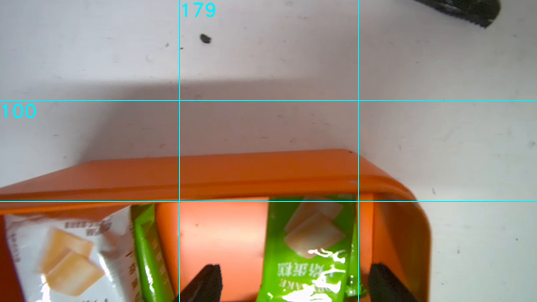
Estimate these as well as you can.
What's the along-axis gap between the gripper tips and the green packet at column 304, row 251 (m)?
0.020 meters
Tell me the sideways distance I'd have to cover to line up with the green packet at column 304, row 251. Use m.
right: 0.006 meters
